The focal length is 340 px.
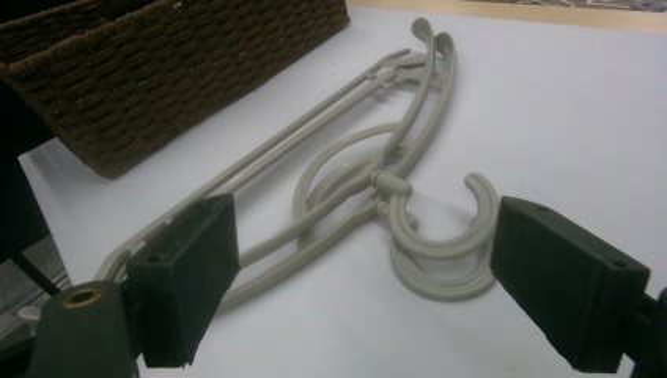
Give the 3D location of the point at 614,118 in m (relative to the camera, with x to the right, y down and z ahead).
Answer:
(0.206, -0.052, 0.248)

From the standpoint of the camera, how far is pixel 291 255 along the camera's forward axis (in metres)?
0.221

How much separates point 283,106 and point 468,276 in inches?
10.15

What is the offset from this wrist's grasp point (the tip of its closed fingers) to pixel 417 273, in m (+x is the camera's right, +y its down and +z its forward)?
(0.040, 0.039, 0.084)

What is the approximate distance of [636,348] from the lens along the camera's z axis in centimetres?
6.4

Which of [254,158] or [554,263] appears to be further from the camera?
[254,158]

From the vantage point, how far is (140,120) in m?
0.338

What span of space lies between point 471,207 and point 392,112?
12.8 centimetres

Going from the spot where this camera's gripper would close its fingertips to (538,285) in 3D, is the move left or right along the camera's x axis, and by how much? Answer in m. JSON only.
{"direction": "right", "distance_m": 0.041}

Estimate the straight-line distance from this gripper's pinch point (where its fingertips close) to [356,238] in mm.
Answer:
118

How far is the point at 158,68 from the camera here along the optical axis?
331mm

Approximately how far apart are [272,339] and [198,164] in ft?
0.648

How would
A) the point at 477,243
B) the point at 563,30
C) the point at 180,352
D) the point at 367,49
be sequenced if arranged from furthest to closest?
the point at 367,49 > the point at 563,30 > the point at 477,243 > the point at 180,352

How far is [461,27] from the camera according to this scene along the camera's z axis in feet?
1.312

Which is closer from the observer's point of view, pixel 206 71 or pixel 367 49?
pixel 206 71

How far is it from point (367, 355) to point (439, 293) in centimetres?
5.1

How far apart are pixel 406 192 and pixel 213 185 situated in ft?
0.530

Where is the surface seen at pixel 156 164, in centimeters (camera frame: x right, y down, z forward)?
(-17.8, -2.6, 34.4)

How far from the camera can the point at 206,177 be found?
0.311 m

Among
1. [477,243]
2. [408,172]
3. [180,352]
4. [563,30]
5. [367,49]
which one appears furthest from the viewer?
[367,49]

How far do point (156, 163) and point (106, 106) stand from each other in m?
0.067

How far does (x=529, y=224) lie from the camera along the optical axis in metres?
0.085

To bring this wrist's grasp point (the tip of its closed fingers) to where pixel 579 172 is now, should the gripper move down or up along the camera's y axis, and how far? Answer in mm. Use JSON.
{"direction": "up", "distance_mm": 20}

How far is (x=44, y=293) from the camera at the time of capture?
3.289ft

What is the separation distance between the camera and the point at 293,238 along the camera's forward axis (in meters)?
0.220

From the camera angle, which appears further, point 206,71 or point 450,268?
point 206,71

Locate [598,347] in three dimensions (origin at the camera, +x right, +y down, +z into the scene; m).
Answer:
(0.054, 0.032, 0.069)
